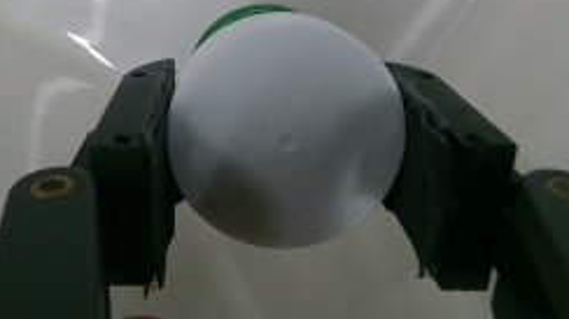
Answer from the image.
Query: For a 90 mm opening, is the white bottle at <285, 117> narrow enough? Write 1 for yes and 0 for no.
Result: 1
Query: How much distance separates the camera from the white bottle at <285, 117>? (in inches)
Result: Around 3.4 in.
